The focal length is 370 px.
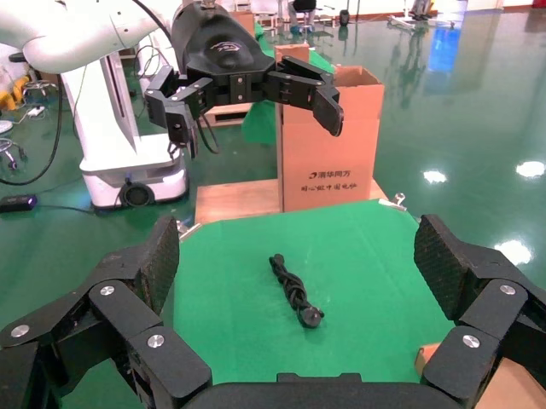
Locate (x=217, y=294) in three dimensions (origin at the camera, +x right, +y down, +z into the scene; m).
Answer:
(-0.112, 0.181, 0.746)

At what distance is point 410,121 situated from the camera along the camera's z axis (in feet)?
10.55

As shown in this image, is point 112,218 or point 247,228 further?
point 112,218

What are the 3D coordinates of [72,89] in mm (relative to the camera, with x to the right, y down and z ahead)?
(-1021, -590, 1898)

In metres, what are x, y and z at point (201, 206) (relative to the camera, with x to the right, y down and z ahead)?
(-0.415, 0.013, 2.172)

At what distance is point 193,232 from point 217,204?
1256 mm

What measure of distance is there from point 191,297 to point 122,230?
157.2 cm

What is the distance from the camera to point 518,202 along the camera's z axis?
2.19m

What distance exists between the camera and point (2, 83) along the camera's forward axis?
3.89m

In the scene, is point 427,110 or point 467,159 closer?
point 467,159

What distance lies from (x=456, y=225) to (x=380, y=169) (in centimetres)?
67.9

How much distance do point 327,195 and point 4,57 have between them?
4126 millimetres

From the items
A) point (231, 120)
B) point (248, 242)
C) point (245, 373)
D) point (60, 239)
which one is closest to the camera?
point (245, 373)

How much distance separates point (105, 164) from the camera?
6.837 ft

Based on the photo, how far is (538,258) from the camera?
1813mm

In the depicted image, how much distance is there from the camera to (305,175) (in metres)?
1.62

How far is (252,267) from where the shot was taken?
0.80m

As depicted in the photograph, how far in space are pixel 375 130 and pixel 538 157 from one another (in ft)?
6.11

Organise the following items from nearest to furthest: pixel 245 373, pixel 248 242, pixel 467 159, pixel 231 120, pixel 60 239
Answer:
pixel 245 373 → pixel 248 242 → pixel 60 239 → pixel 467 159 → pixel 231 120

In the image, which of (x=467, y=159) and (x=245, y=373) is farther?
(x=467, y=159)

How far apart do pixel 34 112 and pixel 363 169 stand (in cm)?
368.2

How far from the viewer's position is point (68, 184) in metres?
2.61

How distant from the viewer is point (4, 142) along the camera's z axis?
10.129ft
